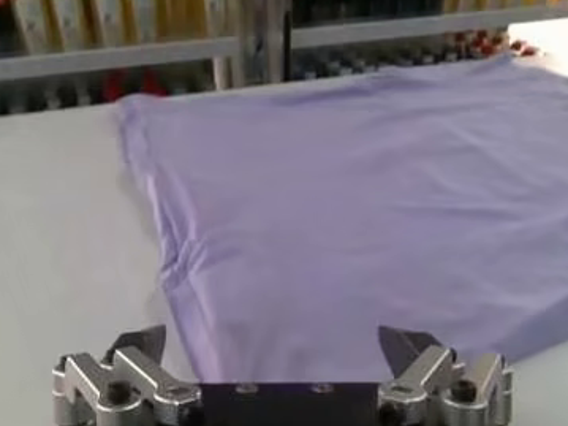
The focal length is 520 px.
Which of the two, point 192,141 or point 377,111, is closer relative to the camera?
point 192,141

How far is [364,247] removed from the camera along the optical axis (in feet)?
1.155

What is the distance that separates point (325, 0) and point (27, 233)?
963 mm

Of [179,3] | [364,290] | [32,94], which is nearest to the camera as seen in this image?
[364,290]

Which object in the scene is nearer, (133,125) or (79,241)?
(79,241)

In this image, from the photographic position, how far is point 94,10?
3.216 ft

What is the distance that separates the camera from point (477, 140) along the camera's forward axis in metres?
0.506

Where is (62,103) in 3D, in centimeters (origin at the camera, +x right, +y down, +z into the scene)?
(-50.3, -24.7, 114.4)

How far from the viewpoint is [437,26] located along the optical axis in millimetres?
1246

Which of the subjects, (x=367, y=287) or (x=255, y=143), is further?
(x=255, y=143)

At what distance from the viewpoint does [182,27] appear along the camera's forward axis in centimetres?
105.9

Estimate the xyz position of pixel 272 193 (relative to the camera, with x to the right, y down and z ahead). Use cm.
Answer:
(-0.9, -1.5, 40.9)

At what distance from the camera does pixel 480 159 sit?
471 millimetres

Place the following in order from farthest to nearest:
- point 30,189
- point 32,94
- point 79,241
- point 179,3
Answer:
1. point 32,94
2. point 179,3
3. point 30,189
4. point 79,241

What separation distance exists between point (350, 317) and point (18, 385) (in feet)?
0.578

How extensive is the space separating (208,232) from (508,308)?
192 mm

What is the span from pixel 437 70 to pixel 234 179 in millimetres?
369

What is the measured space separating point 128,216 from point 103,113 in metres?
0.207

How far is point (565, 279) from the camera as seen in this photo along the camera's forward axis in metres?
0.330

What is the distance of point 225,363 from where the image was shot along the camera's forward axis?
0.866ft

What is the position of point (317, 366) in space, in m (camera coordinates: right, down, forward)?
(0.016, 0.076, 0.263)

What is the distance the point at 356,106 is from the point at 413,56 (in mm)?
992

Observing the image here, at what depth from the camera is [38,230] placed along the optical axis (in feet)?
1.175
